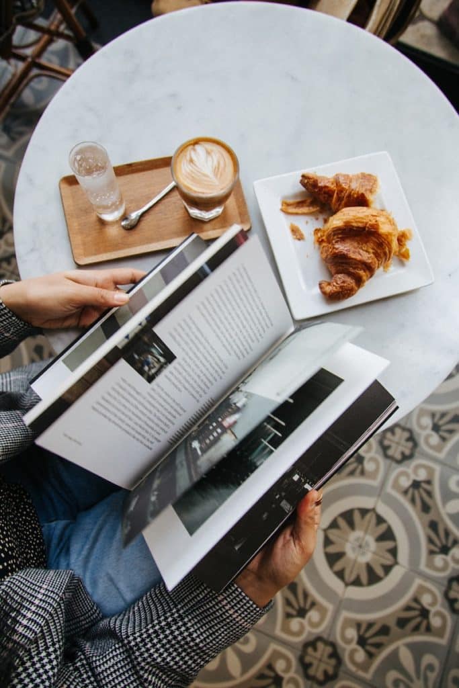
the magazine page at (169, 369) size along longest axis = 27 centimetres
the wooden serving tray size along longest axis = 24 centimetres
Euclidean the wooden serving tray at (150, 224)–the open magazine at (206, 404) = 27 centimetres
